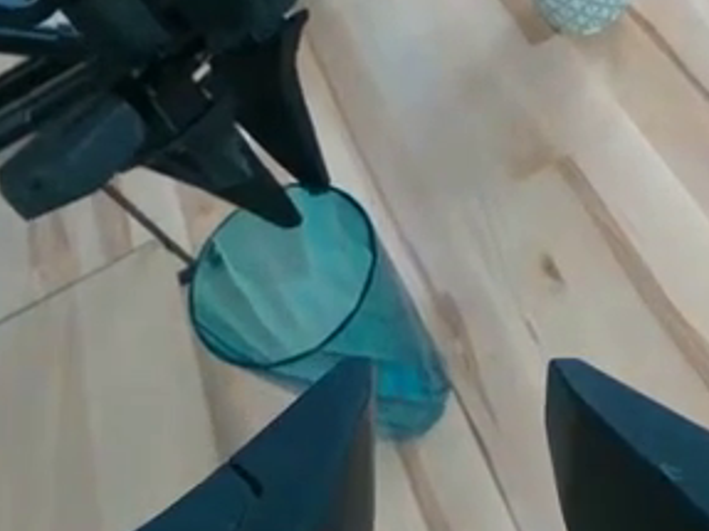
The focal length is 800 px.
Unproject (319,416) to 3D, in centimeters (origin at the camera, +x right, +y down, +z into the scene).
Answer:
(-0.3, 1.6, 8.6)

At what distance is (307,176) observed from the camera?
14.63 inches

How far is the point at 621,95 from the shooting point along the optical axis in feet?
1.69

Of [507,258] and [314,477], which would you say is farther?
[507,258]

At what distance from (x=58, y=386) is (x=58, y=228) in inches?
6.94

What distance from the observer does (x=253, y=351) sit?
14.21 inches

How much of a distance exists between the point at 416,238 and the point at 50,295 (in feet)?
0.85

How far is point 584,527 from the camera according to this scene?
0.304 ft

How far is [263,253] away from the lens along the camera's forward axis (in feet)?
1.22

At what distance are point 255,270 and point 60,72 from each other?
0.45 meters

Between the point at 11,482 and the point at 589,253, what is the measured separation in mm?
378

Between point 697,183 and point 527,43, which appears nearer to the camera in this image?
point 697,183

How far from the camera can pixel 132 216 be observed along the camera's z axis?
635 millimetres

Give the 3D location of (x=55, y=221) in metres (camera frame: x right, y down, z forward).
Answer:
(-0.240, -0.036, 0.665)

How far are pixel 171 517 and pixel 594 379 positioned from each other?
0.06 meters

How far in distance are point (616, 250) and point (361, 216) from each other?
19.3cm

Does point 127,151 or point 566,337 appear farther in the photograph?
point 566,337

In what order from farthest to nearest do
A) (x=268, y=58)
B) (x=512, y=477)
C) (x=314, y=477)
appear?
(x=512, y=477), (x=268, y=58), (x=314, y=477)

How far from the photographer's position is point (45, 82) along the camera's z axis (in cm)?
73.4

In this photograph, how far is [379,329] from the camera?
0.36 metres

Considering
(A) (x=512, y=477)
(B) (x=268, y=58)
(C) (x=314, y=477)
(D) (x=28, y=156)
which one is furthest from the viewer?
(A) (x=512, y=477)

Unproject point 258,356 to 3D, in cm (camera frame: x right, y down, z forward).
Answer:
(-4.2, 4.0, 35.9)

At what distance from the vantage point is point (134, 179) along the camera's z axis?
0.65 meters
